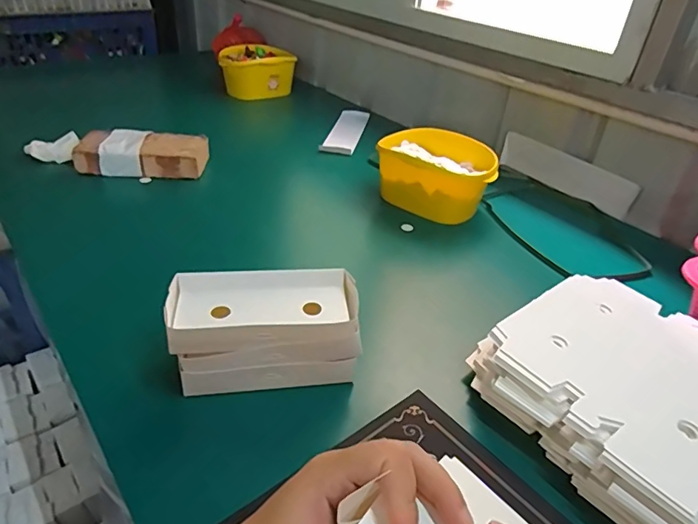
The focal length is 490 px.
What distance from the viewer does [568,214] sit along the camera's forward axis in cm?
95.8

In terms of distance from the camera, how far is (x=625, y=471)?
1.384 feet

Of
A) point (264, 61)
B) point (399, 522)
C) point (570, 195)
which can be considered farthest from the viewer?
point (264, 61)

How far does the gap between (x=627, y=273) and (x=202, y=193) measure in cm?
120.4

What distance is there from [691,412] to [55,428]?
88.2cm

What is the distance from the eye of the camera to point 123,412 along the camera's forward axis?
0.55 metres

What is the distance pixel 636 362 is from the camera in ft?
1.68

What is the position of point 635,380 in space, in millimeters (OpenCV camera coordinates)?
(283, 117, 488)

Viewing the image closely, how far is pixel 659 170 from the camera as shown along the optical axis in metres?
0.85

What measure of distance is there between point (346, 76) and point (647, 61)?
2.756 feet

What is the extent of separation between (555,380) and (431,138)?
0.62 metres

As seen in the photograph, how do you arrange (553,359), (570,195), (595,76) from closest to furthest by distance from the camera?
(553,359), (595,76), (570,195)

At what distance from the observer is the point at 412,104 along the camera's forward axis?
4.293 feet

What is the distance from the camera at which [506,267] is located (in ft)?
3.04

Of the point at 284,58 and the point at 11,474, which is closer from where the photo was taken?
the point at 11,474

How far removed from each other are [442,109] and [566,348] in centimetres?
84.3

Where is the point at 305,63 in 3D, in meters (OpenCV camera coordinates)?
(-0.133, -0.608, 1.516)

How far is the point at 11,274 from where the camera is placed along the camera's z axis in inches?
32.75

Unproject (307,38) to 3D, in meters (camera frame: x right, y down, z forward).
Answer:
(-0.123, -0.673, 1.488)

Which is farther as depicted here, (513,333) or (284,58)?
(284,58)

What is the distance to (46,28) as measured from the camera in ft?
5.58

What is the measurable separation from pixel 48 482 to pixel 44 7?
1.65 meters

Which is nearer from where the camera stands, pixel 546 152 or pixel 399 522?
pixel 399 522
